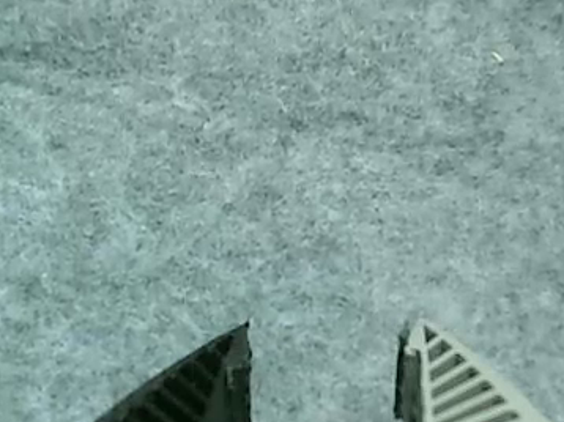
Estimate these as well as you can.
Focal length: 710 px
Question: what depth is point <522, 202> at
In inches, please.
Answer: 5.6 inches

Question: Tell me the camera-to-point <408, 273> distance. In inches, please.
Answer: 5.5 inches

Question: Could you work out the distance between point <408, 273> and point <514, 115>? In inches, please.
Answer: 1.5 inches

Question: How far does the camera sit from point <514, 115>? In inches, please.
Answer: 5.7 inches

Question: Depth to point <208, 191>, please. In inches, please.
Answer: 5.7 inches

